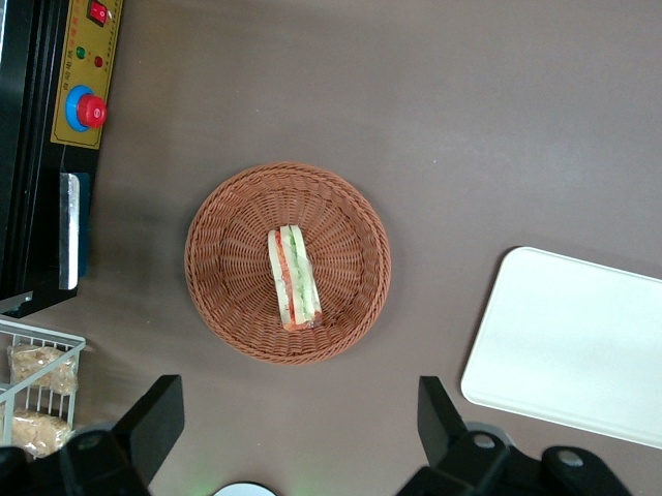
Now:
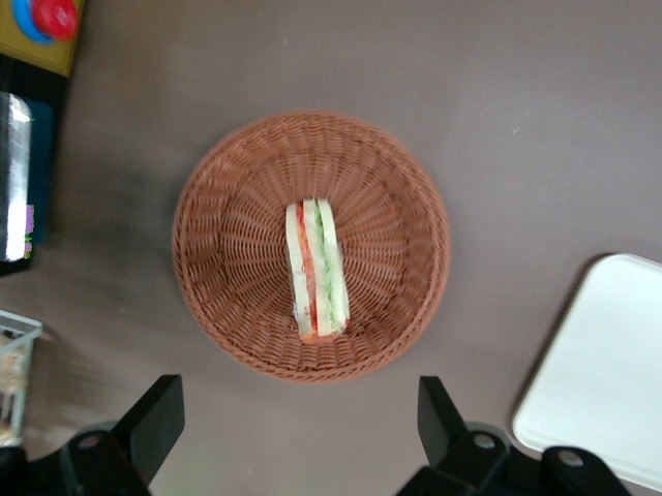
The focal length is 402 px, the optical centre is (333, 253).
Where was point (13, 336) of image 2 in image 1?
[66, 349]
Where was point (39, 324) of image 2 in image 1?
[83, 339]
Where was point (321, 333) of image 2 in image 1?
[297, 322]
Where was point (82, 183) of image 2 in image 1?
[111, 226]
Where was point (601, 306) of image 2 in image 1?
[516, 287]
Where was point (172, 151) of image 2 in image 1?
[178, 197]
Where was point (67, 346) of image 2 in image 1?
[106, 355]
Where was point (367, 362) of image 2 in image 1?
[339, 344]
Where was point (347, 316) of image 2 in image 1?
[317, 309]
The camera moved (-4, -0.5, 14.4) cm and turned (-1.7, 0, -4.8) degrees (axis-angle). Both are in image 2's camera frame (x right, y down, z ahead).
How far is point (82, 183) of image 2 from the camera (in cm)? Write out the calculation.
Same point in image 1: (111, 226)
Lens distortion: small
Corrected for the turn = (111, 226) rotated by (1.7, 0, 4.8) degrees = (114, 195)
Shift in x = 114 - 82 = 32 px
Pixels from centre = 114 - 333 = -219 px
Depth = (focal length * move right - pixels from centre * move ahead) / shift = (402 * (-4) - (-219) * 14.4) / 32 = (-1608 - (-3153.6)) / 32 = 1545.6 / 32 = 48.3 cm
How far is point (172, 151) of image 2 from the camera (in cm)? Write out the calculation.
Same point in image 1: (178, 197)
Lens distortion: small
Corrected for the turn = (178, 197) rotated by (1.7, 0, 4.8) degrees = (183, 172)
Shift in y = 172 - 151 = 21 px
Pixels from centre = 172 - 253 = -81 px
Depth = (focal length * move down - pixels from centre * move ahead) / shift = (402 * (-0.5) - (-81) * 14.4) / 21 = (-201 - (-1166.4)) / 21 = 965.4 / 21 = 46.0 cm
